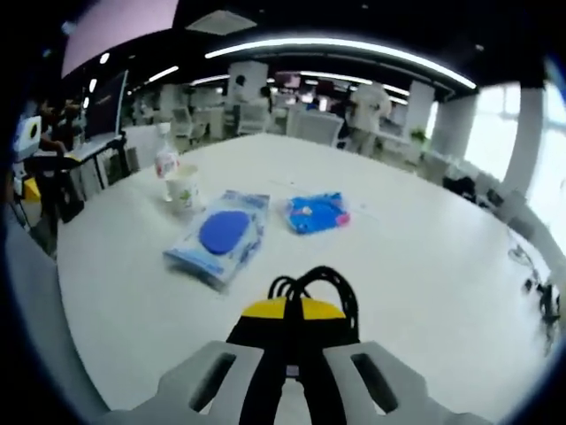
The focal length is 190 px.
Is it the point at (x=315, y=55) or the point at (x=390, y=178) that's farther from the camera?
point at (x=315, y=55)
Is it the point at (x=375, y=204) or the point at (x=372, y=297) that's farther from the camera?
point at (x=375, y=204)
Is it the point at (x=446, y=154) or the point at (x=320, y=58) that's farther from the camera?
point at (x=320, y=58)
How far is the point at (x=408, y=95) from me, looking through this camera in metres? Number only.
3.90
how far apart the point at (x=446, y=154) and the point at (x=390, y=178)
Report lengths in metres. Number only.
4.70
